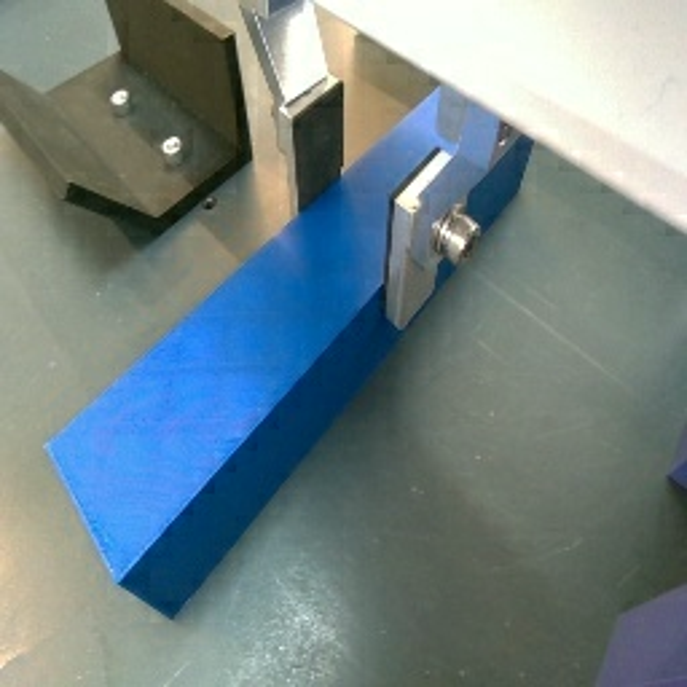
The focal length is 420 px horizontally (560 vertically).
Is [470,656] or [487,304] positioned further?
[487,304]

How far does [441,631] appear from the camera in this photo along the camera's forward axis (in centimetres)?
12.0

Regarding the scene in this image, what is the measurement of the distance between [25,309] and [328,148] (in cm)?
13.9

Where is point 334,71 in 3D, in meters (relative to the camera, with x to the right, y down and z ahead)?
(-0.001, -0.125, 0.254)

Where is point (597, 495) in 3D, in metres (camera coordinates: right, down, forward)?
(0.086, 0.037, 0.136)

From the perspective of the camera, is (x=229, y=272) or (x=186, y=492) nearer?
(x=186, y=492)

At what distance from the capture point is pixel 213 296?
0.422ft

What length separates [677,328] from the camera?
0.541ft

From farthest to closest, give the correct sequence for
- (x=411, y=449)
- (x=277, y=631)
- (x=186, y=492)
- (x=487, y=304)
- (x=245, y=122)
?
(x=245, y=122) > (x=487, y=304) > (x=411, y=449) > (x=277, y=631) > (x=186, y=492)

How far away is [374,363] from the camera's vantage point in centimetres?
15.6

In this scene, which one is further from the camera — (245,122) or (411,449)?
(245,122)

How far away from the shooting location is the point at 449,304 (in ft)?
0.565

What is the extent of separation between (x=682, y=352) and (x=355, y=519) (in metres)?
0.136

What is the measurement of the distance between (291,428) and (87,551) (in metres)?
0.073

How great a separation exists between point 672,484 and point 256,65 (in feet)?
0.855

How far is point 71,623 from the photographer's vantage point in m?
0.123

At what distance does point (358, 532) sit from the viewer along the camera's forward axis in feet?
0.436

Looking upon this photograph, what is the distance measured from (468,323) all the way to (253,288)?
0.288 ft

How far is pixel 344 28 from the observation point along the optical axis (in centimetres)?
27.8

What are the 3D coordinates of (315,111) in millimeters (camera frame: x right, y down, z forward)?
(-7, -55, 133)

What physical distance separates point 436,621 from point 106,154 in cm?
21.8

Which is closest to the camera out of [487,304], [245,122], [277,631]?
[277,631]

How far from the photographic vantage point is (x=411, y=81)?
0.247 metres
